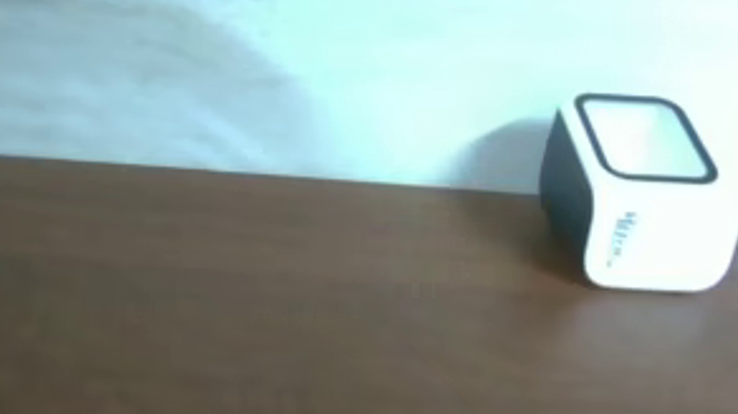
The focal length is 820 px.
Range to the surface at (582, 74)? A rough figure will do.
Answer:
62cm.
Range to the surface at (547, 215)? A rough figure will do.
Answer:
62cm.
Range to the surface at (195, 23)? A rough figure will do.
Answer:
56cm.
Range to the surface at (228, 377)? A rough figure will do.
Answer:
39cm.
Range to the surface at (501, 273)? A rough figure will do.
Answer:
54cm.
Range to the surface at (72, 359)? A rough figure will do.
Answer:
38cm.
